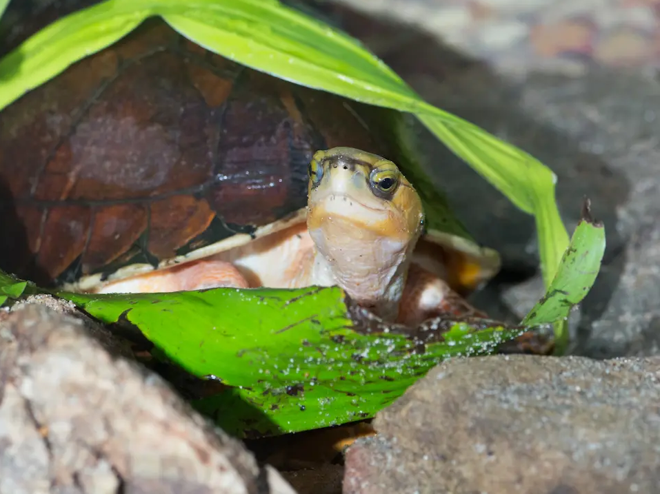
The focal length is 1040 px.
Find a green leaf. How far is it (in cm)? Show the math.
Position in the image: (270, 54)
Opposite edges: (45, 28), (552, 173)
Apparent span = sqrt((552 - 45)^2 + (173 - 28)^2) = 527 px
Physical span: about 16.7 cm
Depth = focal length * physical span / apparent span = 1040 * 16.7 / 527 = 33.0 cm
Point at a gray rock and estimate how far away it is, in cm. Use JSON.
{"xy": [72, 417], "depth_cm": 22.7}
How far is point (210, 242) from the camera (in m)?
0.326
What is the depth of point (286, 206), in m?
0.327
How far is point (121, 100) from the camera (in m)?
0.349
